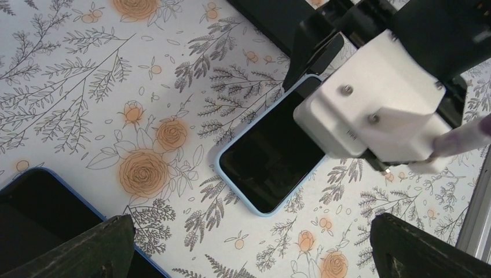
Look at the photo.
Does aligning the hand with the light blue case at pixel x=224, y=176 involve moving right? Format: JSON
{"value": false}
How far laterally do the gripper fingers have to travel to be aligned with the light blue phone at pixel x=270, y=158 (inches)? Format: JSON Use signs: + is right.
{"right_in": 0.7}
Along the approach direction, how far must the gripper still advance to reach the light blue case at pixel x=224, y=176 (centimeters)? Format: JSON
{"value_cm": 11.8}
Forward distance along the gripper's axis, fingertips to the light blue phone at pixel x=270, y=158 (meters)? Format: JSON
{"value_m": 0.136}
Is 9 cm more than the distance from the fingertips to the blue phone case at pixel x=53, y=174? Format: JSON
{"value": false}
